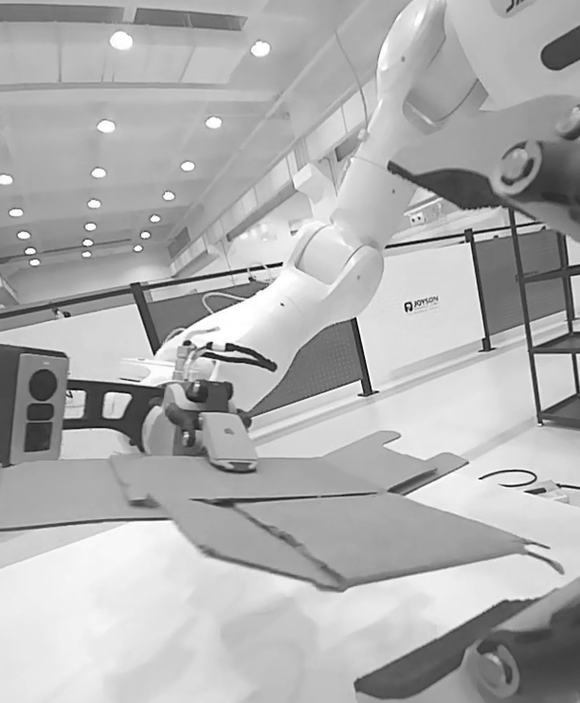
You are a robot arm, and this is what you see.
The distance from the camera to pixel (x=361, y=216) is 0.58 m.
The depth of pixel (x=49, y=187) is 6.22 m.
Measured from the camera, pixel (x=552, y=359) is 2.66 m away.
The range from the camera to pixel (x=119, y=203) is 6.74 m.
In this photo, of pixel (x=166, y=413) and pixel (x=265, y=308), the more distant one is pixel (x=265, y=308).
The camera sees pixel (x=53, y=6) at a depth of 3.95 m.
